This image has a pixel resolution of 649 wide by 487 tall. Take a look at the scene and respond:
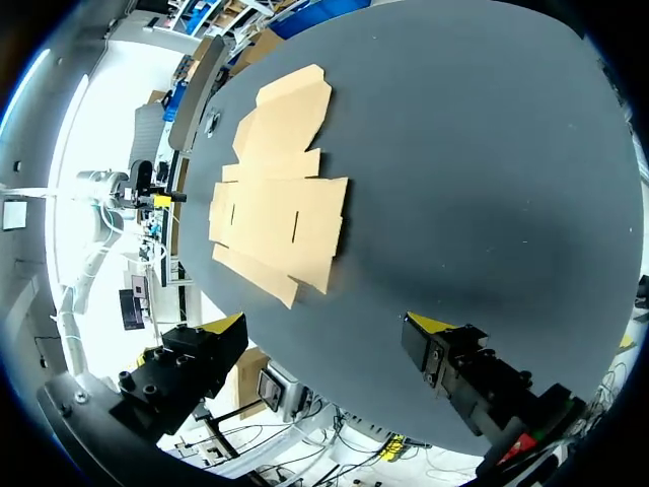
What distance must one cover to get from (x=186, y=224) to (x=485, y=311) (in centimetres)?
82.8

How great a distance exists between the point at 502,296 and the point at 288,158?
0.332m

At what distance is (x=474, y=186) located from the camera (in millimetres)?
162

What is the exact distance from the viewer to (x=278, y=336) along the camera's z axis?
32.1 centimetres

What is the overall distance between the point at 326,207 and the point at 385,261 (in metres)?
0.100

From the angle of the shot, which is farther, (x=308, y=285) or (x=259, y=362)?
(x=259, y=362)

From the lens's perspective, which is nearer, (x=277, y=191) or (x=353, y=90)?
(x=353, y=90)

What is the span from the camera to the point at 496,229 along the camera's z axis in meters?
0.149

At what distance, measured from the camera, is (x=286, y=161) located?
313mm

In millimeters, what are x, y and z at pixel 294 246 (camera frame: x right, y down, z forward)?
(-45, 3, 298)

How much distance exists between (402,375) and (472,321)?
100mm

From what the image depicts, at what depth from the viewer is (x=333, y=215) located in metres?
0.256

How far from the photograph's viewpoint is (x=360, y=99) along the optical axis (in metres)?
0.236

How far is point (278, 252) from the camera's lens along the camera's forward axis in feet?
1.050

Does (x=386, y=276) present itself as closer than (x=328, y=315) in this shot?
Yes

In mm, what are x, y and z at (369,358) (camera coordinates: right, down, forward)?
(50, 135, 223)

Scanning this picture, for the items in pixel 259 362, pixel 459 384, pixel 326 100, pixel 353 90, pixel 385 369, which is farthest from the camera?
pixel 259 362

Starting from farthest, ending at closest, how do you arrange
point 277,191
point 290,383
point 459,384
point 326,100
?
point 290,383 → point 277,191 → point 326,100 → point 459,384

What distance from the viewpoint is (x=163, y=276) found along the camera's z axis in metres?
1.170

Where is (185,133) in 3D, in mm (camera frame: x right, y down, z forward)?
(-1252, -978, 1393)

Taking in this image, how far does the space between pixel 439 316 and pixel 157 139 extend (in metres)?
3.062

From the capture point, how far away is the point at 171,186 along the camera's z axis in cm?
114.4

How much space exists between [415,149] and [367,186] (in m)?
0.069
